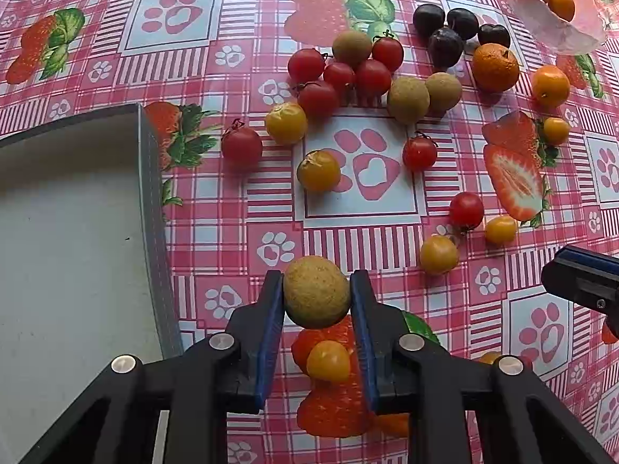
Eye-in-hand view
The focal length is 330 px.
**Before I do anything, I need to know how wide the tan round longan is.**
I'd put it at 2.3 cm.

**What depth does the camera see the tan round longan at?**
Estimated at 10.8 cm.

